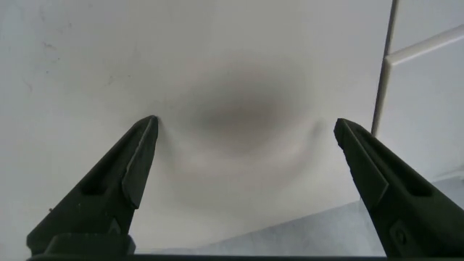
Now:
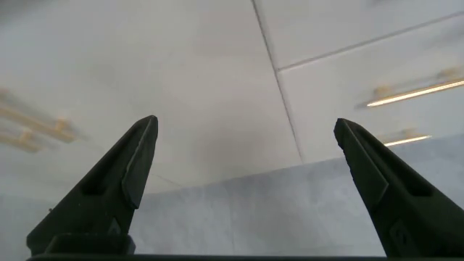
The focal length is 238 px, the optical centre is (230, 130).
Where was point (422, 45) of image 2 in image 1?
out of view
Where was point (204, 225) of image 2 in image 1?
out of view
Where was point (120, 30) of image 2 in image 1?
out of view
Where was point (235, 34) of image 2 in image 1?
out of view
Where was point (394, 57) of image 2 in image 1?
out of view
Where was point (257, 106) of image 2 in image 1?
[299, 152]
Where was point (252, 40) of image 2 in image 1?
out of view
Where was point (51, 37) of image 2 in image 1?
out of view
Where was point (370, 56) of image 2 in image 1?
out of view
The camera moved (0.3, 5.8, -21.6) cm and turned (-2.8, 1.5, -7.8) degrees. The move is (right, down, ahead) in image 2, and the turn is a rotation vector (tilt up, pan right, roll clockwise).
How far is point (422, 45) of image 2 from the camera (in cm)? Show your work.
Match in image 1: out of view, so can't triangulate
Estimated depth ≈ 35.0 cm
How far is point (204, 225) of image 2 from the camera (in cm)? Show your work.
Match in image 1: out of view, so can't triangulate
Estimated depth ≈ 86.2 cm
